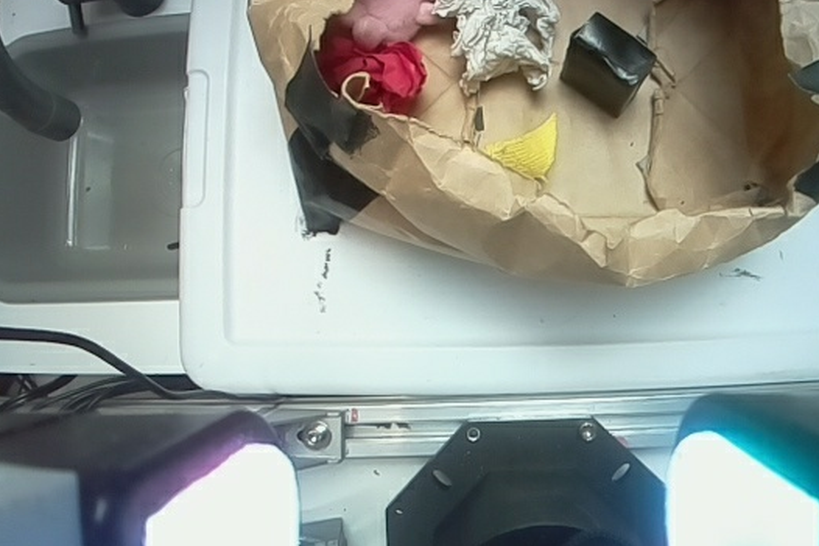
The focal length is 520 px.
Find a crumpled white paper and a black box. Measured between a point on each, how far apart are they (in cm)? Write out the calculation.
Crumpled white paper: pixel (499, 14), depth ~ 26.6 cm
Black box: pixel (609, 61), depth ~ 25.4 cm
Offset in the image plane ~ 6.2 cm
Depth offset = 26.6 - 25.4 = 1.2 cm
Distance = sqrt(offset in the image plane**2 + depth offset**2) = sqrt(6.2**2 + 1.2**2) = 6.3 cm
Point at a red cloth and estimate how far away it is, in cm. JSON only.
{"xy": [380, 72], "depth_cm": 25.8}
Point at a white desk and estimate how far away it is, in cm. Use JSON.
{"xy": [456, 315], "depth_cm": 27.9}
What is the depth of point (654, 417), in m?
0.279
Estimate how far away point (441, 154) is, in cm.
18.1
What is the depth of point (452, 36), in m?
0.293
